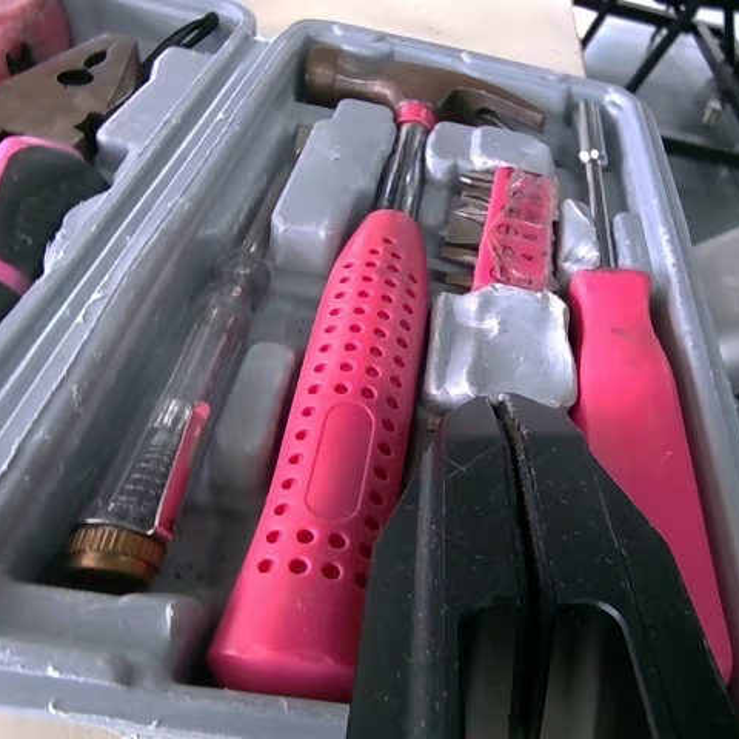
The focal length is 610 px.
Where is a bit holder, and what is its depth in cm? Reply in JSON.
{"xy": [505, 231], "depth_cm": 14.5}
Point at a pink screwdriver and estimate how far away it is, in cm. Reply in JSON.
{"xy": [631, 417], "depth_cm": 11.3}
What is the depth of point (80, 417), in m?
0.093
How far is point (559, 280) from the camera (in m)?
0.146
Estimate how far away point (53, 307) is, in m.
0.101
